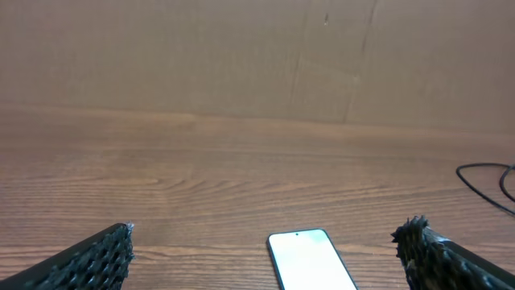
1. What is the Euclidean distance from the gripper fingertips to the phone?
approx. 0.220 m
